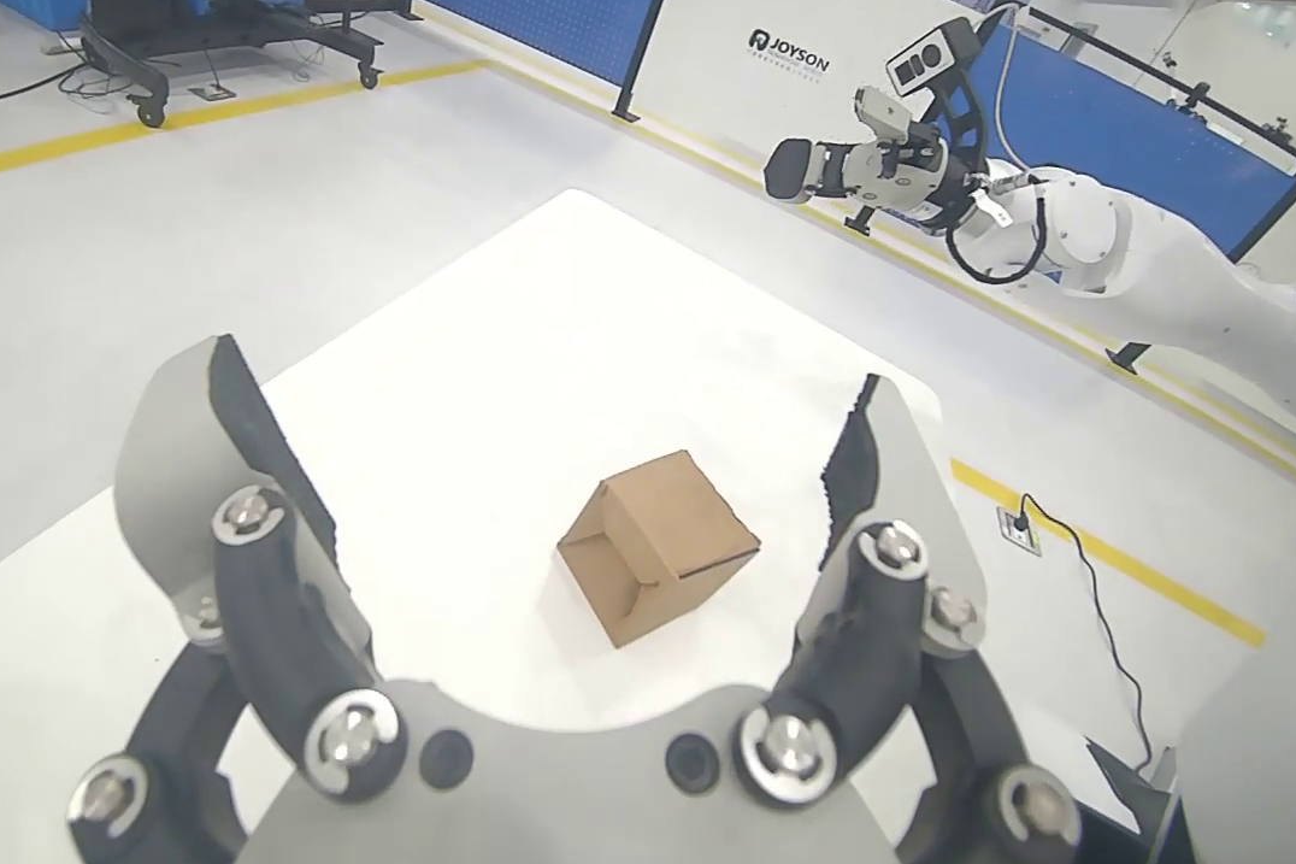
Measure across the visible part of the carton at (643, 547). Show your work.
Physical size ≈ 11.4 cm
Edges: (579, 586), (725, 499)
Size in pixels = √((725 − 579)² + (586 − 499)²) = 170 px
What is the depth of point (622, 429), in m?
0.518
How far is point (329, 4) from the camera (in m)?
2.889
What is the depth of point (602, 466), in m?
0.477
